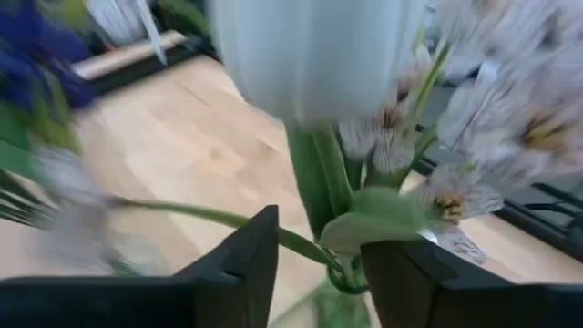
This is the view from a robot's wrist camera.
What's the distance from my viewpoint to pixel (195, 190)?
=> 429 millimetres
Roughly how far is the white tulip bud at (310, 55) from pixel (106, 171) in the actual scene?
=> 501 millimetres
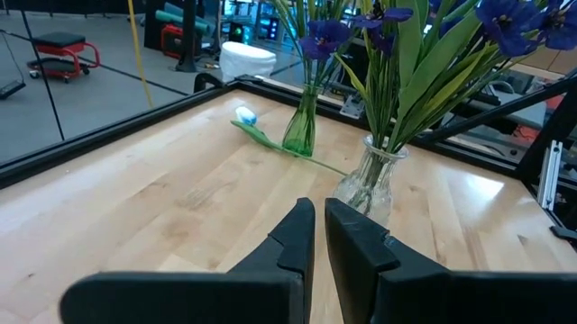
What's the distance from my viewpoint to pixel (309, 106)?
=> 509 millimetres
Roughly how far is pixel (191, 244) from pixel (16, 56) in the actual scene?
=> 3678 millimetres
